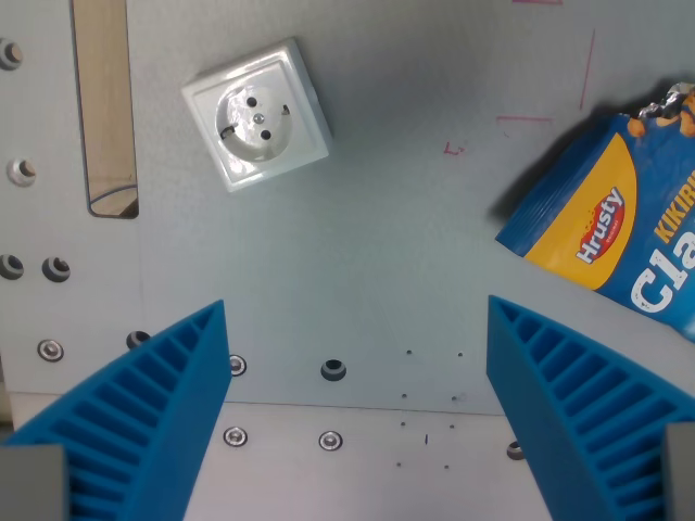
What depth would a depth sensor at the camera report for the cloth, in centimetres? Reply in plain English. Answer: I can't see the cloth here.
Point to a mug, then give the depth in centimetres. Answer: There isn't a mug in this view.
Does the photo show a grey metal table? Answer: yes
